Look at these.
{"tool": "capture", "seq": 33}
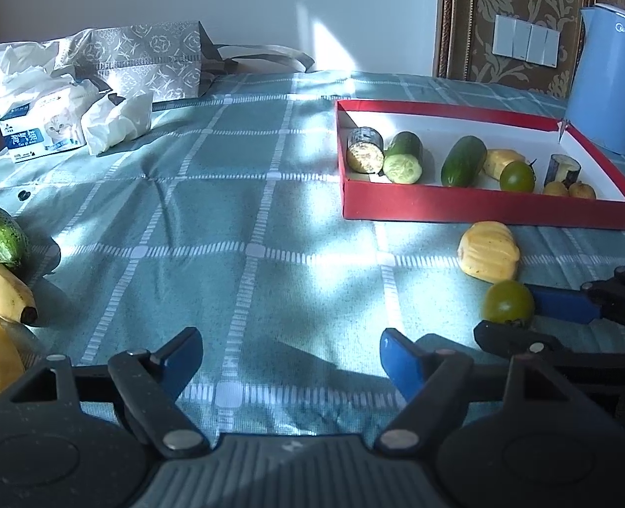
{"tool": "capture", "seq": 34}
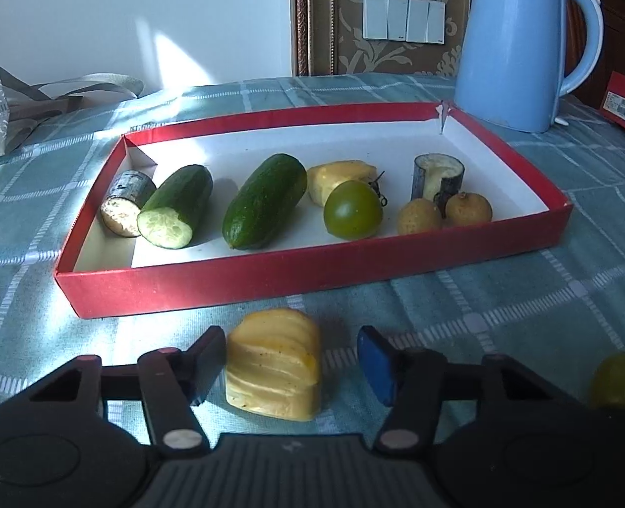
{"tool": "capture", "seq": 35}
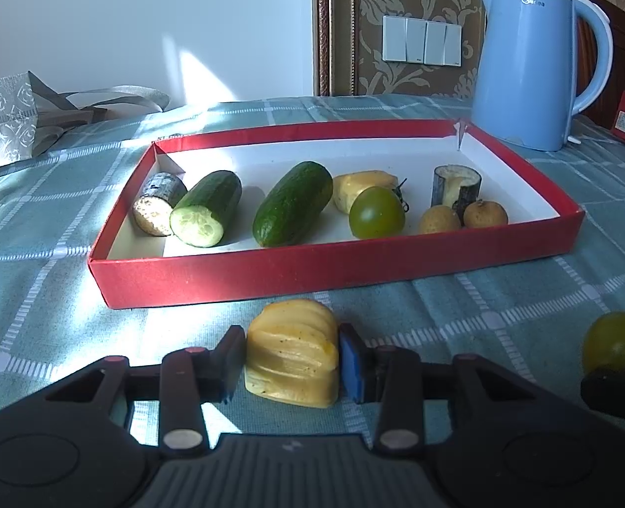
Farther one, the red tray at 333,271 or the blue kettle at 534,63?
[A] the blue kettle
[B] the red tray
[A]
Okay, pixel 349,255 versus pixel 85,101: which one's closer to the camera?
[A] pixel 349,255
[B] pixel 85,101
[A]
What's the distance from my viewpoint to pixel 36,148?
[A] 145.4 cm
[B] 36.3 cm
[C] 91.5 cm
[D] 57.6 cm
[B]
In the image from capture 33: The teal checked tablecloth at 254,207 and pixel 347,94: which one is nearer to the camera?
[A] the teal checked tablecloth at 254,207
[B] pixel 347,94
[A]
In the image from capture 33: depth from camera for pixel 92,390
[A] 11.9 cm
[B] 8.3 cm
[B]
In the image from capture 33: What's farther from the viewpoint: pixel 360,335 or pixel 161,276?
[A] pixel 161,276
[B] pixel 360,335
[A]
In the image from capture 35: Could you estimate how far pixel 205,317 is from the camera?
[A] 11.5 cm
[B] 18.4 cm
[B]
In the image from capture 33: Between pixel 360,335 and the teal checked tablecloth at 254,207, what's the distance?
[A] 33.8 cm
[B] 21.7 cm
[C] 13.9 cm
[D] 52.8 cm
[C]
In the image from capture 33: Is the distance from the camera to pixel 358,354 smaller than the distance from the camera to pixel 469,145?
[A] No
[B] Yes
[B]
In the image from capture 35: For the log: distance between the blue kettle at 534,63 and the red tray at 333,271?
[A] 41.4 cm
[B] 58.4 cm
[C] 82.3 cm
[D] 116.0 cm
[A]
